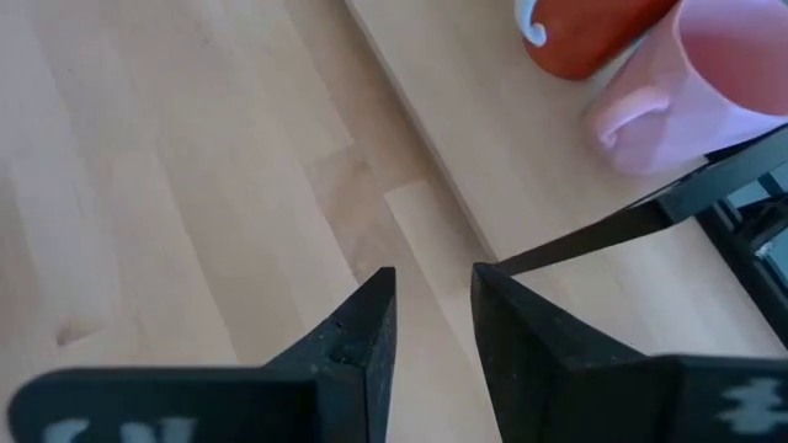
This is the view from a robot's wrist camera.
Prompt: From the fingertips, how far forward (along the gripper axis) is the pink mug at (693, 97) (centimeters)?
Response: 12.3 centimeters.

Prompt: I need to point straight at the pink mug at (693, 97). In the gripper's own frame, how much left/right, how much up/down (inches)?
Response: 5.8 inches to the right / 1.8 inches up.

